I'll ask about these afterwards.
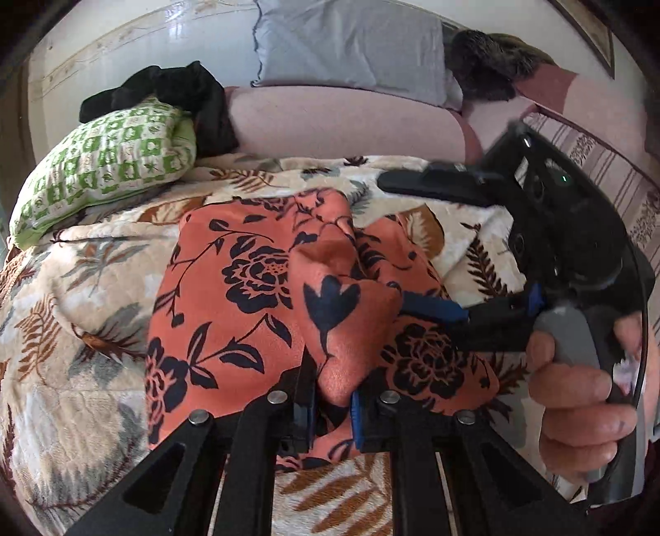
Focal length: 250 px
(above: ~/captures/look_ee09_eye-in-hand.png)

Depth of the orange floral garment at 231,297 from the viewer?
Somewhere near 14 cm.
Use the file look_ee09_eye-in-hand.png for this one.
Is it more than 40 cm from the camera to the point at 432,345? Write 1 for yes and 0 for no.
0
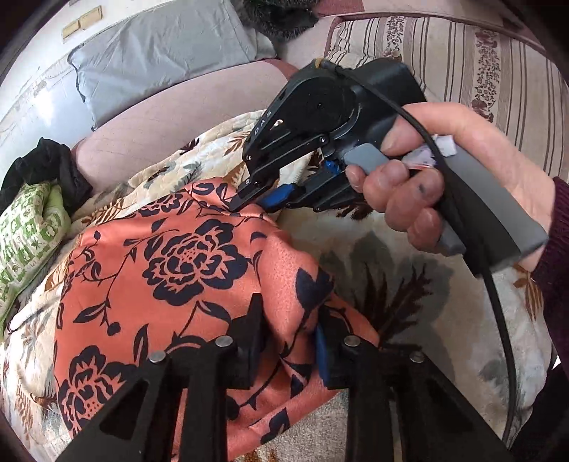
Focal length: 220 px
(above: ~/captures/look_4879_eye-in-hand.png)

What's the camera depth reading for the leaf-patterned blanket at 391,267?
16 cm.
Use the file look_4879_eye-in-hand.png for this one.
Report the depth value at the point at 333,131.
I'd estimate 12 cm.
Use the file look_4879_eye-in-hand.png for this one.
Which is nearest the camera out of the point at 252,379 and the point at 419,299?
It looks like the point at 252,379 is nearer.
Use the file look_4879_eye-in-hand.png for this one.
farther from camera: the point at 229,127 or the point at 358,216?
Probably the point at 229,127.
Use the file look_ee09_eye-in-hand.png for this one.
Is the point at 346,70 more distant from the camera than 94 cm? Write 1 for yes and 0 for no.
0
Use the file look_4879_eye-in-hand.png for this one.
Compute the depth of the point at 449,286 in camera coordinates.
Around 14 cm.
